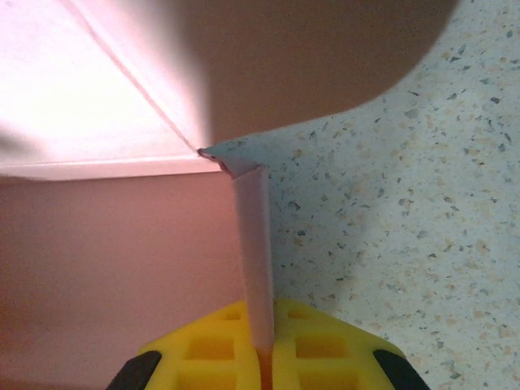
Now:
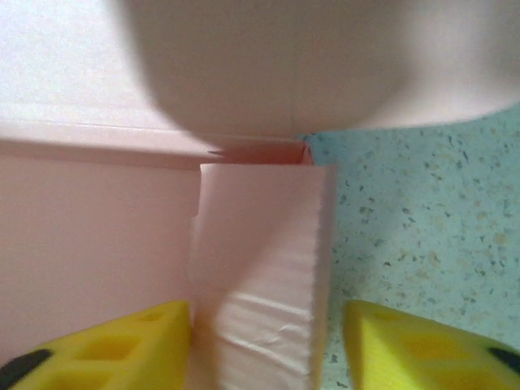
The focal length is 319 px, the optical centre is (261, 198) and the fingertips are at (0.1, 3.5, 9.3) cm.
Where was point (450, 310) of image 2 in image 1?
[506, 301]
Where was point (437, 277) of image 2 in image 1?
[488, 266]
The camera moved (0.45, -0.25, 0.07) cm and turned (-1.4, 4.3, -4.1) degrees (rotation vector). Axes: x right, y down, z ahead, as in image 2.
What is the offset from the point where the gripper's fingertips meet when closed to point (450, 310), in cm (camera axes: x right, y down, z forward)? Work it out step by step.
In image 1: (506, 301)
Lens distortion: small
With the camera's turn undone = (506, 301) rotated by (1.4, -4.3, 4.1) degrees = (461, 303)
Shift in x = 461 - 450 = 11 px
Pixels from centre = 461 - 261 = 200 px
Depth = (focal length * move right - pixels from centre * move ahead) / shift = (319 * 0.45 - 200 * 0.07) / 11 = (143.55 - 14) / 11 = 129.55 / 11 = 11.8 cm
Right of the camera = (x - centre x) * depth / focal length = (450 - 261) * 11.8 / 319 = 7.0 cm
Down from the camera = (y - centre y) * depth / focal length = (310 - 198) * 11.8 / 319 = 4.1 cm
From the fingertips = (right, down, depth) - fingertips = (7.0, 4.1, 11.8) - (0.1, 3.5, 9.3) = (6.9, 0.6, 2.5) cm
If I closed now, would that point be between the fingertips? no
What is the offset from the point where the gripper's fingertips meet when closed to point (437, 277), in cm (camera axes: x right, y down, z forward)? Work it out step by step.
In image 1: (488, 266)
Lens distortion: small
With the camera's turn undone = (488, 266) rotated by (1.4, -4.3, 4.1) degrees = (448, 269)
Shift in x = 448 - 437 = 11 px
Pixels from centre = 448 - 261 = 187 px
Depth = (focal length * move right - pixels from centre * move ahead) / shift = (319 * 0.45 - 187 * 0.07) / 11 = (143.55 - 13.09) / 11 = 130.46 / 11 = 11.9 cm
Right of the camera = (x - centre x) * depth / focal length = (437 - 261) * 11.9 / 319 = 6.6 cm
Down from the camera = (y - centre y) * depth / focal length = (277 - 198) * 11.9 / 319 = 2.9 cm
From the fingertips = (right, down, depth) - fingertips = (6.6, 2.9, 11.9) - (0.1, 3.5, 9.3) = (6.5, -0.6, 2.6) cm
If I closed now, would that point be between the fingertips? no
